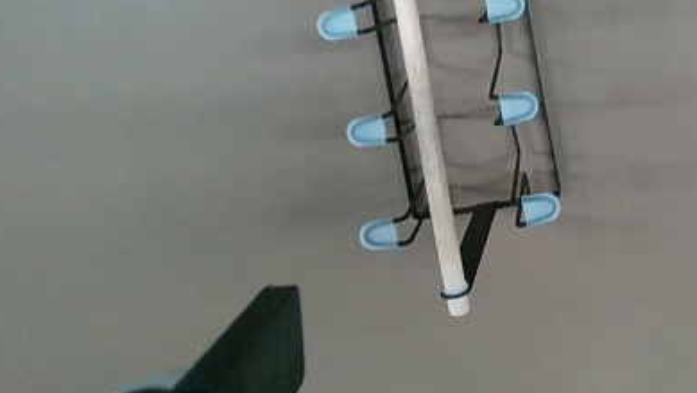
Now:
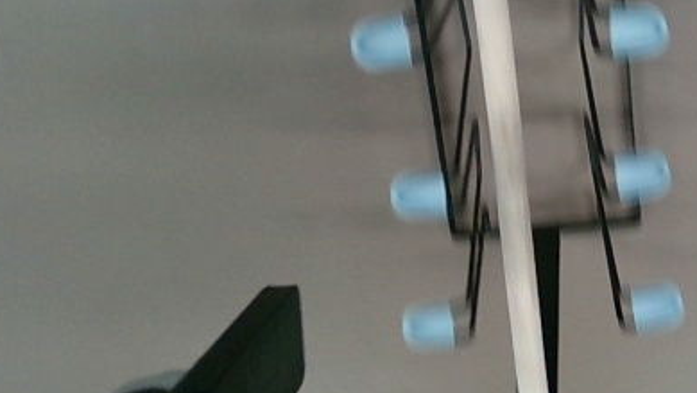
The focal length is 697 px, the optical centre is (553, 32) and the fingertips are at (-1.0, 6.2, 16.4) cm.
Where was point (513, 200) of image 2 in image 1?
[425, 123]
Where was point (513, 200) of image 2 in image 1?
[425, 123]
